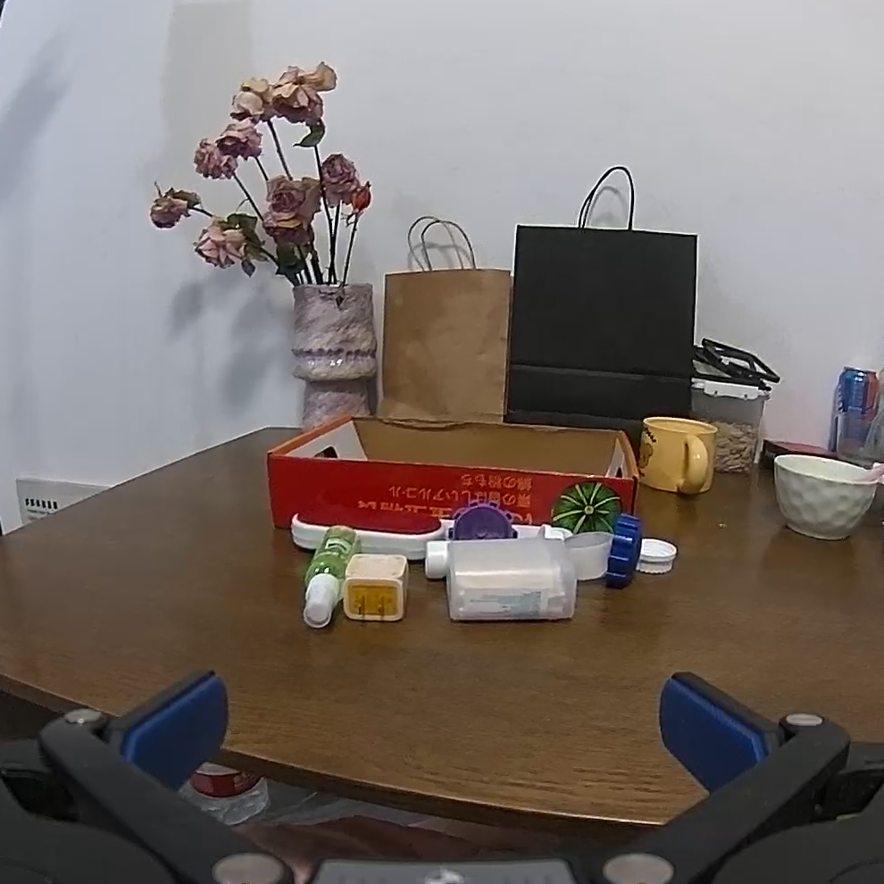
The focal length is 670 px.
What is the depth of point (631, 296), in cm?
84.1
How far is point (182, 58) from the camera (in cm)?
99.1
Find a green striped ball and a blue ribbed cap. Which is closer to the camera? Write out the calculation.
Green striped ball: at (586, 508), depth ≈ 55.3 cm
Blue ribbed cap: at (626, 548), depth ≈ 48.9 cm
Comparison: 48.9 < 55.3
Closer: blue ribbed cap
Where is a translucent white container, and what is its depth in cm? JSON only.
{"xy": [510, 582], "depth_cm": 44.1}
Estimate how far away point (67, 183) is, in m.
1.133
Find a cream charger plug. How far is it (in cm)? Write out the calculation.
Pixel: (376, 588)
Edges: (373, 622), (375, 555)
Span in the image = √((375 - 373)² + (622 - 555)²) = 67 px
Actual span ≈ 4.6 cm
Depth = focal length × actual span / span in the image = 670 × 4.6 / 67 = 46.0 cm
